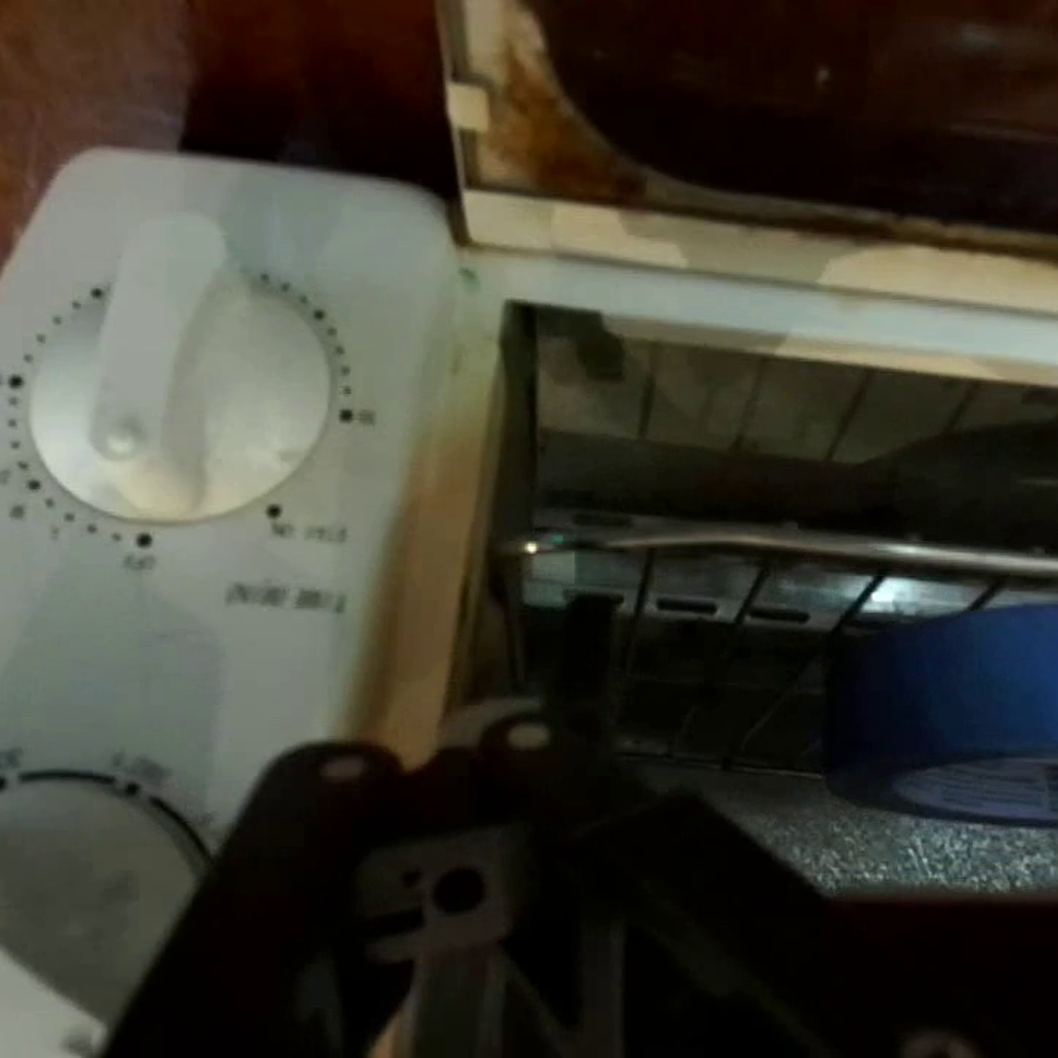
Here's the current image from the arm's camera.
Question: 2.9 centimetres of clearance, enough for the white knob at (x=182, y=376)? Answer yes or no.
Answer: No

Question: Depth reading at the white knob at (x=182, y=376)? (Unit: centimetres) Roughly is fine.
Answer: 14

